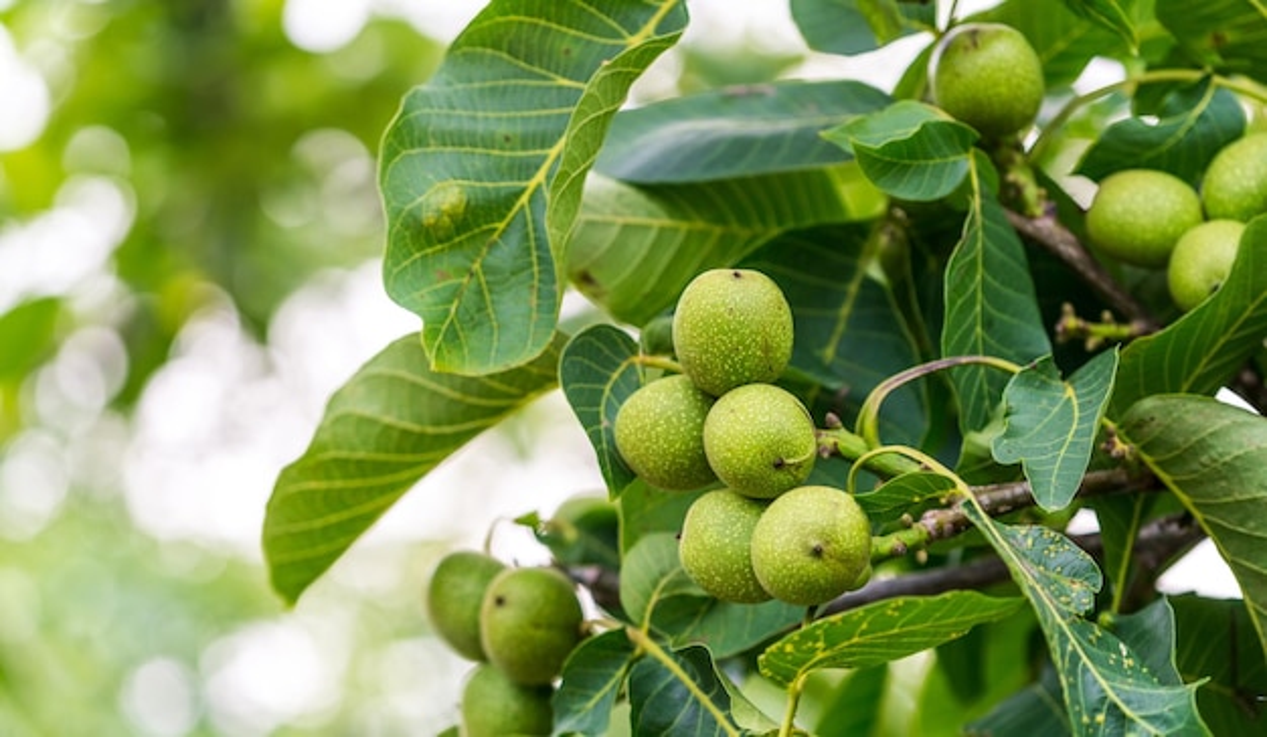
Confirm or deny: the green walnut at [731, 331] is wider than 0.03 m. Yes
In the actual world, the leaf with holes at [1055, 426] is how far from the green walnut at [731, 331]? ~0.118 m
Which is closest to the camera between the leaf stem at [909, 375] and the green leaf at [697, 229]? The leaf stem
